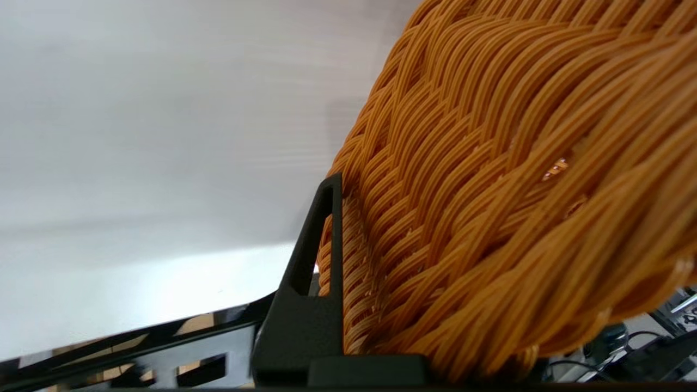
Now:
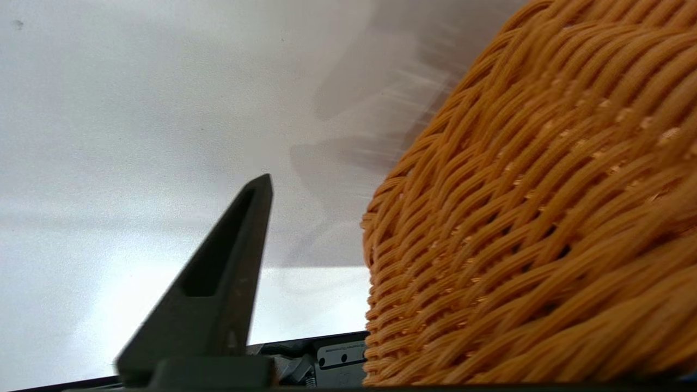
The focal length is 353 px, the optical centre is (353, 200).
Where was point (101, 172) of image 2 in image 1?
[187, 85]
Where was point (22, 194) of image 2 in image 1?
[133, 111]
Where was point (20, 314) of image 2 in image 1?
[130, 242]
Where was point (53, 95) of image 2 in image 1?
[155, 15]
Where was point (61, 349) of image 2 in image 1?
[159, 282]
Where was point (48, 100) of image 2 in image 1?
[152, 20]
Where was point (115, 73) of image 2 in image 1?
out of view
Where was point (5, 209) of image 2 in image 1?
[122, 128]
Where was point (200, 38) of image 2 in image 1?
out of view
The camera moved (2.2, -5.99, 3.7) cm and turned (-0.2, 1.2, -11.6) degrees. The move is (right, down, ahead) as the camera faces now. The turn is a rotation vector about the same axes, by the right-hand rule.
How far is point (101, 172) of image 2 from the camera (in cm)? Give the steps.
Match in image 1: (187, 85)
Lens distortion: small
Without the rotation = (187, 85) rotated by (0.2, -1.2, 11.6) degrees = (205, 50)
Parallax in y = 50 - 172 = -122 px
Pixels from centre = 50 - 200 = -150 px
Depth = (focal length * move down - pixels from centre * move ahead) / parallax = (353 * (-5.99) - (-150) * 3.7) / (-122) = (-2114.47 - (-555)) / (-122) = -1559.47 / (-122) = 12.8 cm
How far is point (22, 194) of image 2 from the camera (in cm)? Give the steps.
Match in image 1: (133, 111)
Lens distortion: small
Without the rotation = (133, 111) rotated by (0.2, -1.2, 11.6) degrees = (145, 65)
Parallax in y = 65 - 194 = -129 px
Pixels from centre = 65 - 200 = -135 px
Depth = (focal length * move down - pixels from centre * move ahead) / parallax = (353 * (-5.99) - (-135) * 3.7) / (-129) = (-2114.47 - (-499.5)) / (-129) = -1614.97 / (-129) = 12.5 cm
